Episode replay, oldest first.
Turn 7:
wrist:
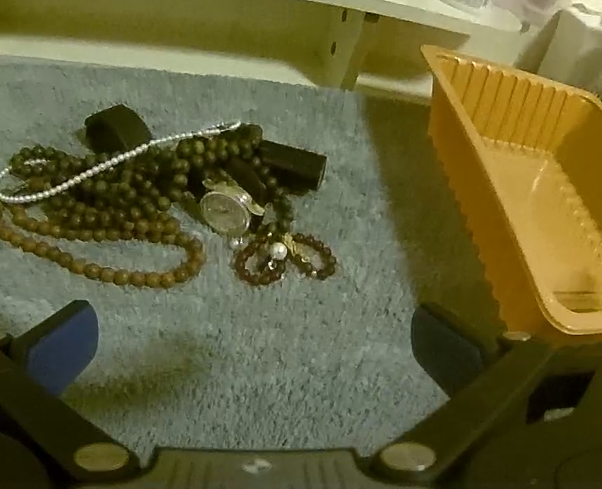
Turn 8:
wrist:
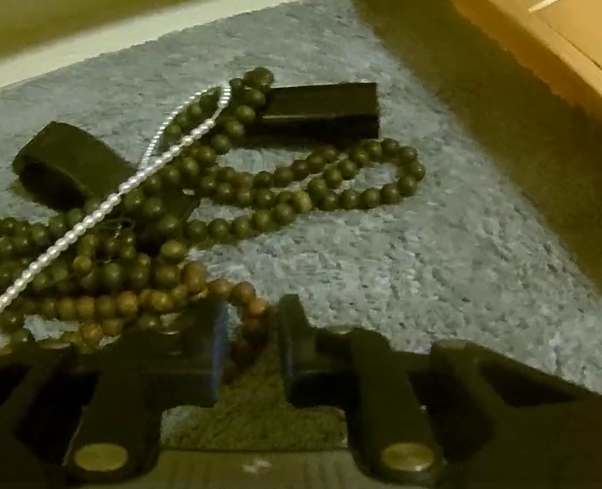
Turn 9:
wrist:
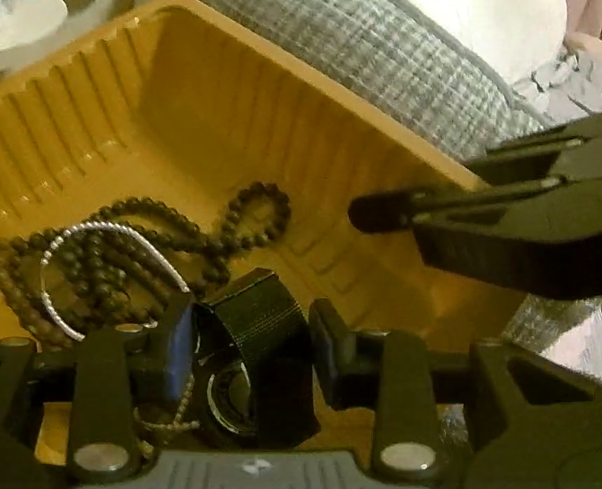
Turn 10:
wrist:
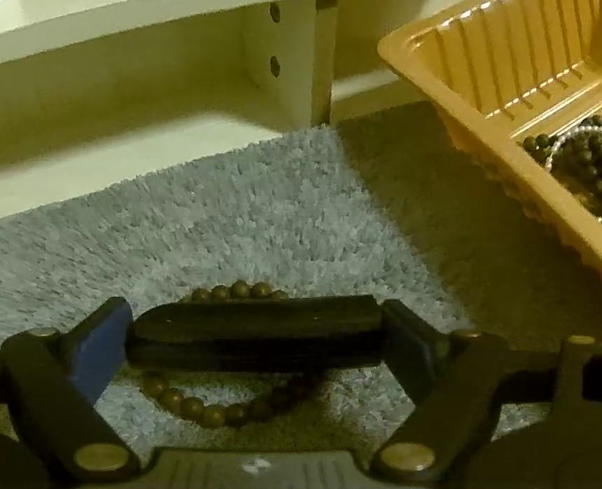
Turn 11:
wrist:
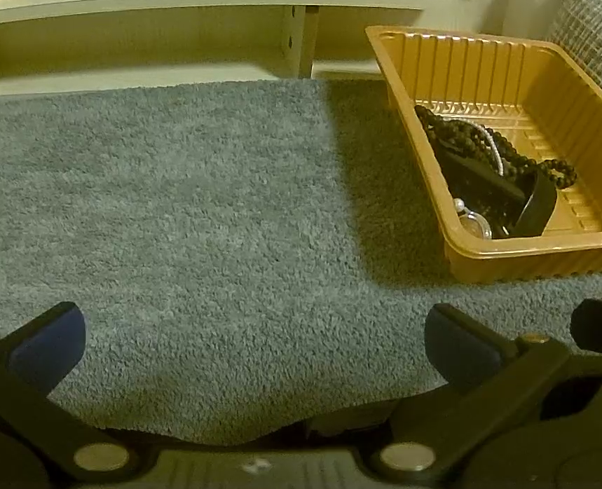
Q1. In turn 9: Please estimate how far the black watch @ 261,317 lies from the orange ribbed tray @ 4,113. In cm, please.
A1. About 19.6 centimeters, straight-line.

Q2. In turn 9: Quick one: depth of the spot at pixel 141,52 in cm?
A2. It's 28.4 centimeters away.

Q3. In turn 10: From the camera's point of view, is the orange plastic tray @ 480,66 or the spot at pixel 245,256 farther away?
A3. The orange plastic tray @ 480,66 is further.

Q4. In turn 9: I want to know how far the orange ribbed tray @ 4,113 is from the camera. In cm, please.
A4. The orange ribbed tray @ 4,113 sits about 23.9 centimeters away.

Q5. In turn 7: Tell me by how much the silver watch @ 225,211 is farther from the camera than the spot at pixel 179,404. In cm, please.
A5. Around 5.7 centimeters deeper.

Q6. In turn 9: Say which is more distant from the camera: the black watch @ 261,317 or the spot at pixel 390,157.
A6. The spot at pixel 390,157 is deeper.

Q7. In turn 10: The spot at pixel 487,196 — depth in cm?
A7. About 23.7 centimeters.

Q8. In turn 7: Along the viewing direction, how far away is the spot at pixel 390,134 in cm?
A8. I'd estimate 39.6 centimeters.

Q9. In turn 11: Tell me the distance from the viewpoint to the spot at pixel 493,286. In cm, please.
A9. Looks like 32.0 centimeters.

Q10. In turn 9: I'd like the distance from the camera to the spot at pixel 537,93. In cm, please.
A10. It's about 94.4 centimeters away.

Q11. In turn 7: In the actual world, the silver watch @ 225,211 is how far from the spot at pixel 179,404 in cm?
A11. Just about 10.7 centimeters.

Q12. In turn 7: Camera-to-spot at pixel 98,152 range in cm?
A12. It's about 29.7 centimeters away.

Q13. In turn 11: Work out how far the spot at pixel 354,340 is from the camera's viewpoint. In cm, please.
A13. About 28.8 centimeters.

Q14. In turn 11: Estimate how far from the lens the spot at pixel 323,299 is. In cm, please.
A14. Around 30.3 centimeters.

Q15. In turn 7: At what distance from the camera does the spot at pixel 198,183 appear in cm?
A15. 28.4 centimeters from the camera.

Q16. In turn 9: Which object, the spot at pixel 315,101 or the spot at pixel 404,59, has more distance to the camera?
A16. The spot at pixel 404,59 sits farther back.

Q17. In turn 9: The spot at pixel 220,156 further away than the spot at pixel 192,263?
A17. yes

